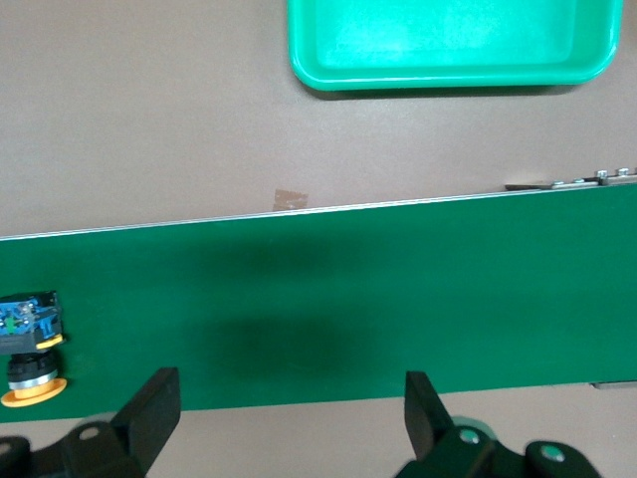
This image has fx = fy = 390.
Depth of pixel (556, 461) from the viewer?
It's 0.093 meters away.
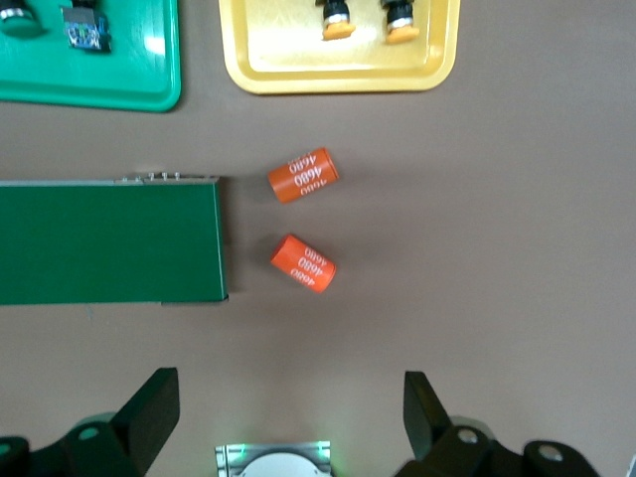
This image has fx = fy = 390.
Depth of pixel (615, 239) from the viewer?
It's 0.561 meters away.
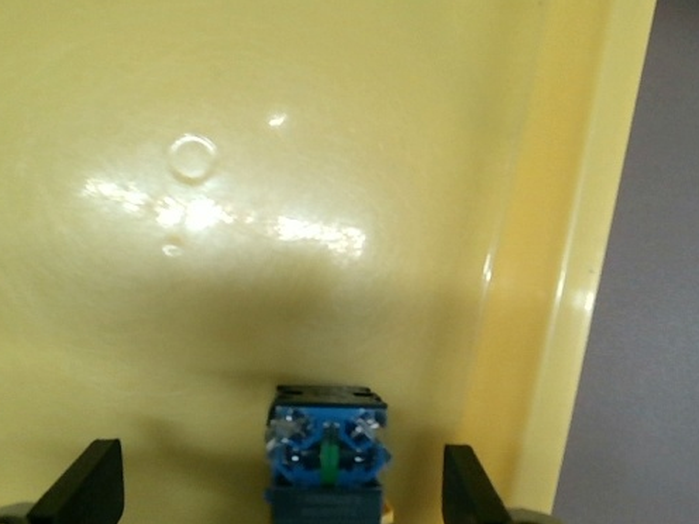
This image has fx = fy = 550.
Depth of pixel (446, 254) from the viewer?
It's 0.193 meters away.
